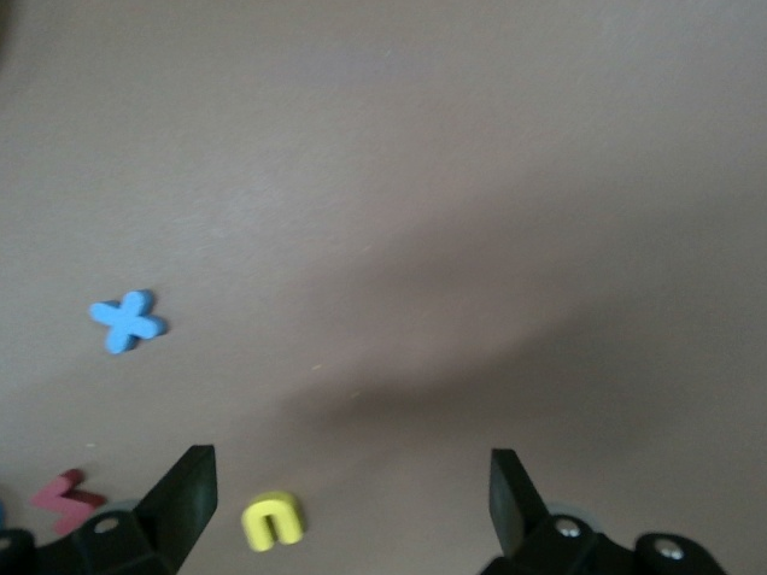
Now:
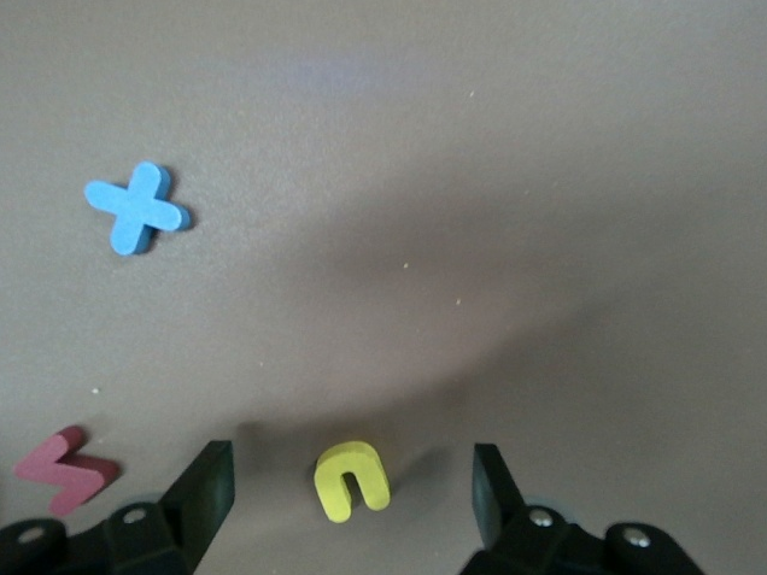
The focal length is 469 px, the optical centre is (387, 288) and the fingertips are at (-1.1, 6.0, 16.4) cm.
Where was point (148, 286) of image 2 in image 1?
[133, 373]
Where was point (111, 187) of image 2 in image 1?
[108, 307]
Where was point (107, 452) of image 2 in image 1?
[98, 489]
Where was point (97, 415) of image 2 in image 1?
[91, 461]
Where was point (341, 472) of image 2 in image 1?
[264, 514]
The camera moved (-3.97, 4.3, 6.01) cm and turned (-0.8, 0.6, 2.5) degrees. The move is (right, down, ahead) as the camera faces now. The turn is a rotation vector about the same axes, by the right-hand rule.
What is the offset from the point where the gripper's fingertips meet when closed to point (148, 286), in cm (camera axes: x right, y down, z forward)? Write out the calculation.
Same point in image 1: (133, 373)
Lens distortion: small
Corrected for the turn = (133, 373) rotated by (0.8, -0.6, -2.5) degrees = (131, 378)
Shift in y = 378 − 286 = 92 px
Pixels from centre = 378 − 288 = 90 px
Depth = (focal length × move down − pixels from centre × move ahead) ÷ shift = (469 × 4.3 − 90 × 6.01) ÷ 92 = (2016.7 − 540.9) ÷ 92 = 1475.8 ÷ 92 = 16.0 cm
Right of the camera = (x − centre x) × depth ÷ focal length = (148 − 387) × 16.0 ÷ 469 = -8.2 cm
Down from the camera = (y − centre y) × depth ÷ focal length = (286 − 288) × 16.0 ÷ 469 = -0.1 cm
From the fingertips = (right, down, depth) − fingertips = (-8.2, -0.1, 16.0) − (-1.1, 6.0, 16.4) = (-7.1, -6.1, -0.4) cm
Between the fingers? no
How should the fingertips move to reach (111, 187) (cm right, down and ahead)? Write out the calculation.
Same point in image 1: (108, 307)
Lens distortion: small
Corrected for the turn = (108, 307) rotated by (0.8, -0.6, -2.5) degrees = (102, 313)
Shift in y = 313 − 187 = 126 px
Pixels from centre = 313 − 288 = 25 px
Depth = (focal length × move down − pixels from centre × move ahead) ÷ shift = (469 × 4.3 − 25 × 6.01) ÷ 126 = (2016.7 − 150.25) ÷ 126 = 1866.45 ÷ 126 = 14.8 cm
Right of the camera = (x − centre x) × depth ÷ focal length = (111 − 387) × 14.8 ÷ 469 = -8.7 cm
Down from the camera = (y − centre y) × depth ÷ focal length = (187 − 288) × 14.8 ÷ 469 = -3.2 cm
From the fingertips = (right, down, depth) − fingertips = (-8.7, -3.2, 14.8) − (-1.1, 6.0, 16.4) = (-7.6, -9.2, -1.6) cm
Between the fingers? no
